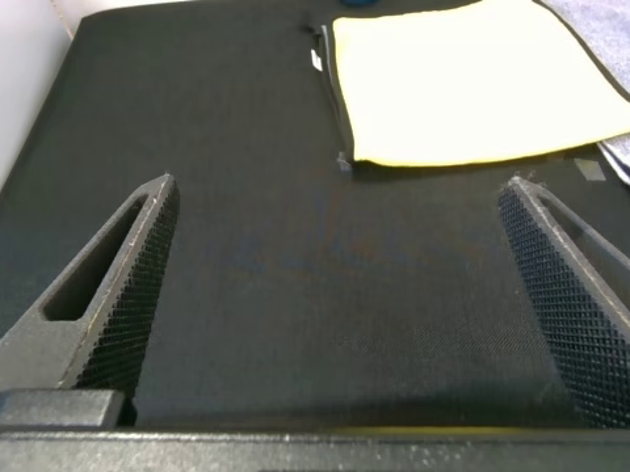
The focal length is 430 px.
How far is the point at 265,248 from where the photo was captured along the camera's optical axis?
1.227ft

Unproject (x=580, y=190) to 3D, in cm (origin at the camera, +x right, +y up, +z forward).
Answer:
(24.8, 4.2, 40.2)

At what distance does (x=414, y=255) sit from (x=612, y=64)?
355 mm

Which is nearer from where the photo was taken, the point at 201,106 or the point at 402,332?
the point at 402,332

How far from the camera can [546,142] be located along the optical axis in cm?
42.2

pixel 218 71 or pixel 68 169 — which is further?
pixel 218 71

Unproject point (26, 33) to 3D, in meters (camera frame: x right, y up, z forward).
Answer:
(-0.370, 0.260, 0.524)

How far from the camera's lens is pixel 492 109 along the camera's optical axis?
1.495ft

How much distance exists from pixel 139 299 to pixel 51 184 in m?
0.417

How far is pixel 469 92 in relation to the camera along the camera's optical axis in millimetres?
474

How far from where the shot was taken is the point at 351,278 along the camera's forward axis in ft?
1.161

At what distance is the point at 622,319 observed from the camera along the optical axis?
77mm

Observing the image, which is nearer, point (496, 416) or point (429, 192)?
point (496, 416)

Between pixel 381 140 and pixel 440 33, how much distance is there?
0.222 meters

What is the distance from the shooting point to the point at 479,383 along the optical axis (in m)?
0.301

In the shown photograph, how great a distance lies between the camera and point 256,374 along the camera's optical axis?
0.307 meters

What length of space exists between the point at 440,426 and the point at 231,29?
566mm
